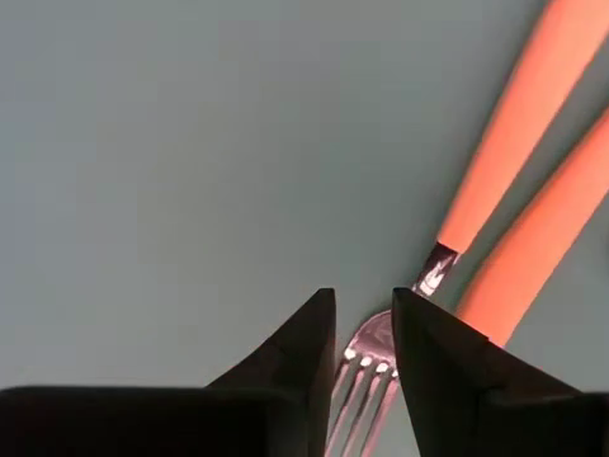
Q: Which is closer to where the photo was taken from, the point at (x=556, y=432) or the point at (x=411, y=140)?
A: the point at (x=556, y=432)
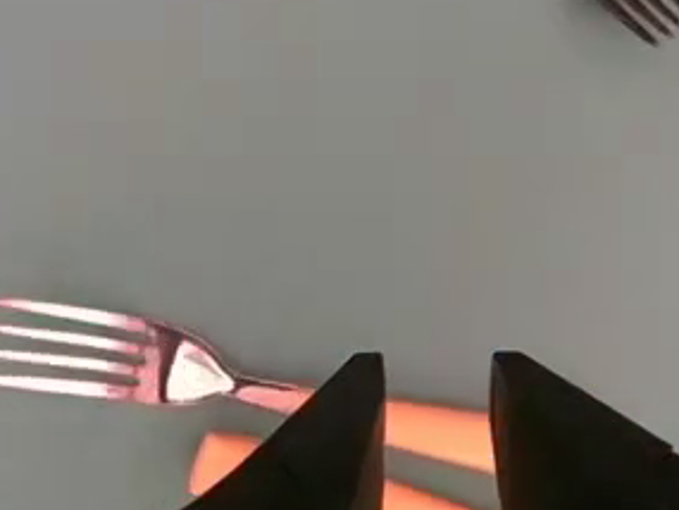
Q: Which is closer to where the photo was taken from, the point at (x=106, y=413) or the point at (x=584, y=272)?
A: the point at (x=106, y=413)
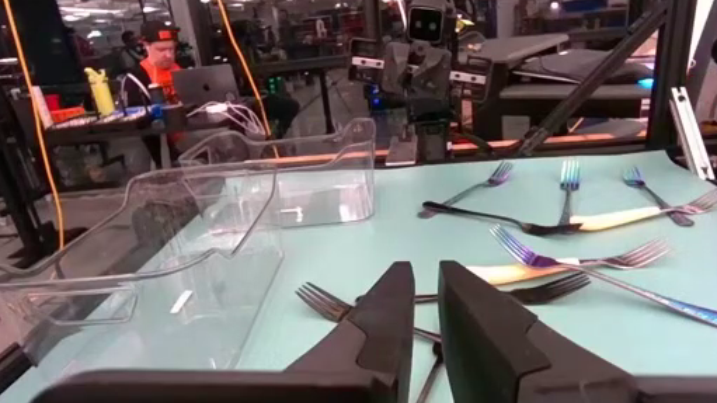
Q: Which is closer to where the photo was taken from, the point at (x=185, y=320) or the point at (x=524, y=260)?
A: the point at (x=185, y=320)
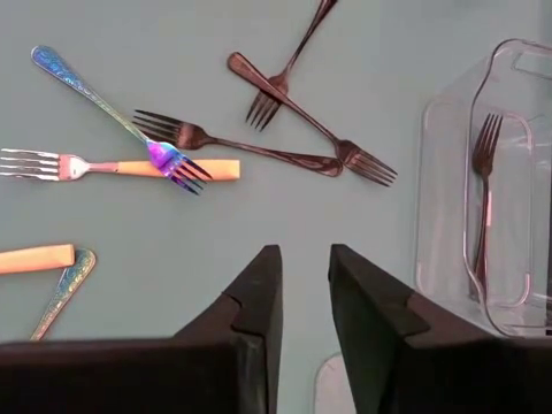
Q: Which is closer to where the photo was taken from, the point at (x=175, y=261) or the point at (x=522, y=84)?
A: the point at (x=175, y=261)
